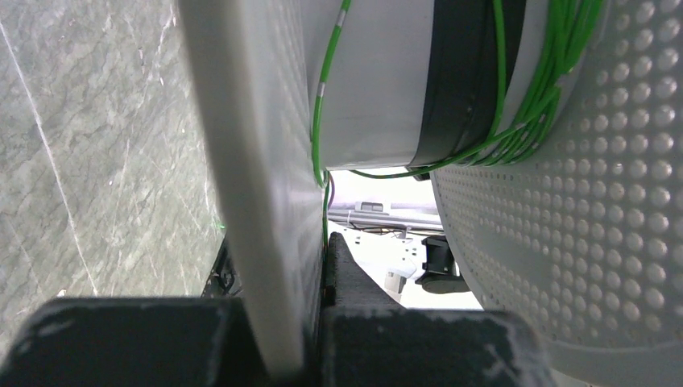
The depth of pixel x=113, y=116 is 0.31 meters.
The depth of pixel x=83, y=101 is 0.27 meters.
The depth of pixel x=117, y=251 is 0.32 meters.
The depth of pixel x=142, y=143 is 0.35 meters.
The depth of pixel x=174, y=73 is 0.40 meters.
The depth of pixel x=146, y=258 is 0.37 meters.
